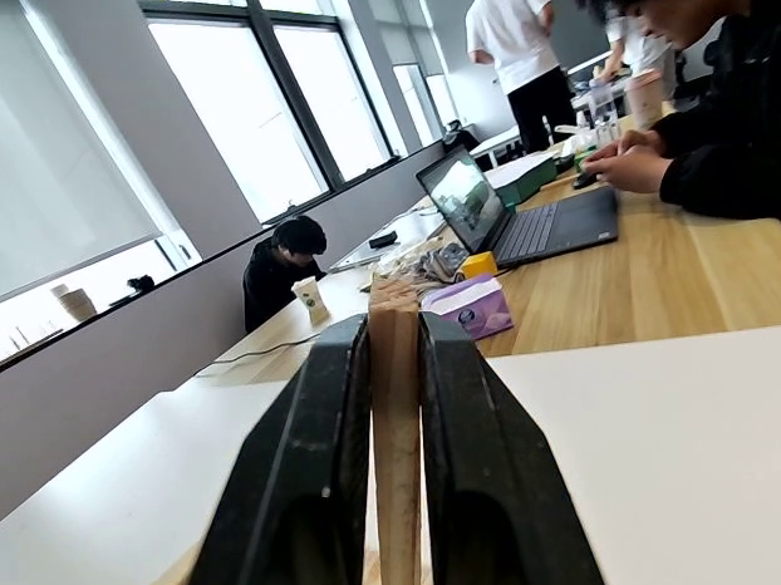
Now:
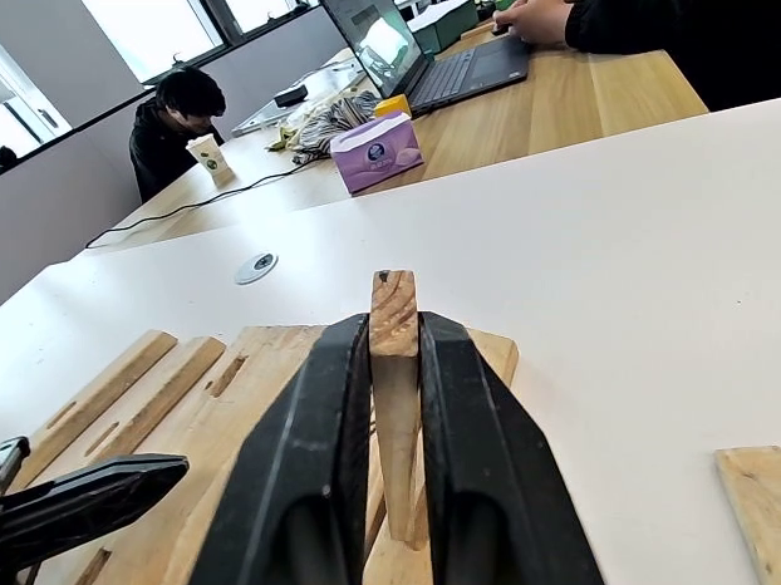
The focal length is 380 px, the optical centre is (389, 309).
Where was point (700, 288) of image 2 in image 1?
out of view
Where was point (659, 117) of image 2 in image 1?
out of view
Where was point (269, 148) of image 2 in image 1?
[361, 289]
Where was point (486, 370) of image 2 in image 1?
on the gripper
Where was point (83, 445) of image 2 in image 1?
out of view
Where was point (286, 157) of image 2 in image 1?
hidden
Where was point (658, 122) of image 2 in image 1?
out of view
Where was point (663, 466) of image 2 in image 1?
out of view
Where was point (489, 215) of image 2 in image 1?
[601, 414]
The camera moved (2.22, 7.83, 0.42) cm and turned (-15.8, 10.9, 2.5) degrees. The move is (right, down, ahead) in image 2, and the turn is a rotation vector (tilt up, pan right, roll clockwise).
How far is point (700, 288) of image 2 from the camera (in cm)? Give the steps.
Match in image 1: out of view, so can't triangulate
Estimated depth ≈ 22.7 cm
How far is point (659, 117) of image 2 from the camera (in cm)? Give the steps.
Match in image 1: out of view, so can't triangulate
Estimated depth ≈ 41.2 cm
